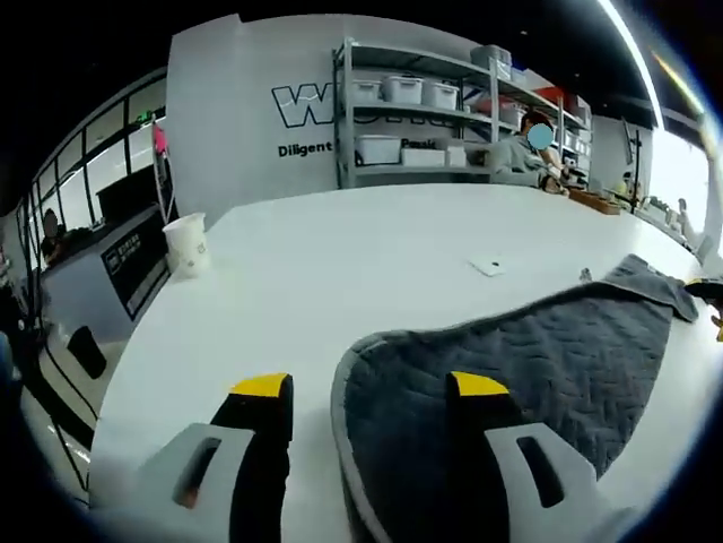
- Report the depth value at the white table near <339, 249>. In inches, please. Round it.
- Looks like 14 in.
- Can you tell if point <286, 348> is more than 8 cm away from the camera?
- Yes.
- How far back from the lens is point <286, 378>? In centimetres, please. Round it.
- It's 10 cm away.
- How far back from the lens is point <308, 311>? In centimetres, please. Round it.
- Looks like 23 cm.
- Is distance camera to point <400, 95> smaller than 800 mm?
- No.
